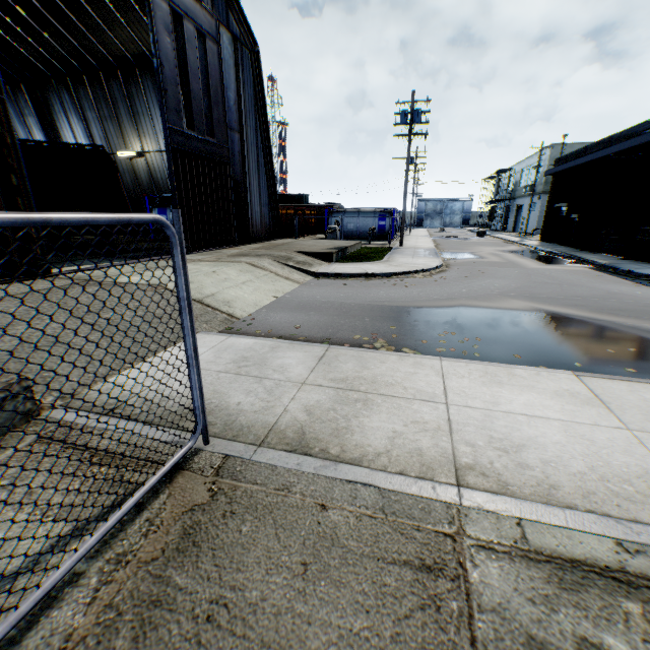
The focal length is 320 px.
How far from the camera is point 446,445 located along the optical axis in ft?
10.7

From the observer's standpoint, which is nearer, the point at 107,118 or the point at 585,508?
the point at 585,508

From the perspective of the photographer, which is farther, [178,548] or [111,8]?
[111,8]

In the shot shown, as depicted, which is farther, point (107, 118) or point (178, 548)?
point (107, 118)

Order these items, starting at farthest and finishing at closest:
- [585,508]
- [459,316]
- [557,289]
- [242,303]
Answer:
[557,289] > [242,303] > [459,316] > [585,508]

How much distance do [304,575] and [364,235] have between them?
32.7 m

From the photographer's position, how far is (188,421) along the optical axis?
3.60m

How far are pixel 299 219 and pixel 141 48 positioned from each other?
1665 centimetres

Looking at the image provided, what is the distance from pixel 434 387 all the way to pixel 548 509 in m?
1.93

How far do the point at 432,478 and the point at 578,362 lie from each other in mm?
4486

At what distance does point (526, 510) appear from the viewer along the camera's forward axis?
2537 millimetres

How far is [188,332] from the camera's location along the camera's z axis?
2803mm

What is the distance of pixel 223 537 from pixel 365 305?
739 cm

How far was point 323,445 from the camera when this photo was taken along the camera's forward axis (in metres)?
3.25

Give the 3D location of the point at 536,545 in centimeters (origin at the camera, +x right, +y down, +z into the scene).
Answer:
(148, 154, 227)

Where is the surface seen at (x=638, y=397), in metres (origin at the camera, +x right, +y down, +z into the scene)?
(3.99, 0.92, 4.14)

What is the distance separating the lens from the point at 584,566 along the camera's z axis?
2.14 metres

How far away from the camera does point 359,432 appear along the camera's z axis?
136 inches

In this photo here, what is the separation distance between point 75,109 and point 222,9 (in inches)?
595

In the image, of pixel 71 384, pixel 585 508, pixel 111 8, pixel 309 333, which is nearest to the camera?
pixel 585 508

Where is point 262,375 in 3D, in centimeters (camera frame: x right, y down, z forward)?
(-90, 72, 467)

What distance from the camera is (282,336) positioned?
673 centimetres

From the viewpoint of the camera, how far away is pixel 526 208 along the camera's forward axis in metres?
43.5
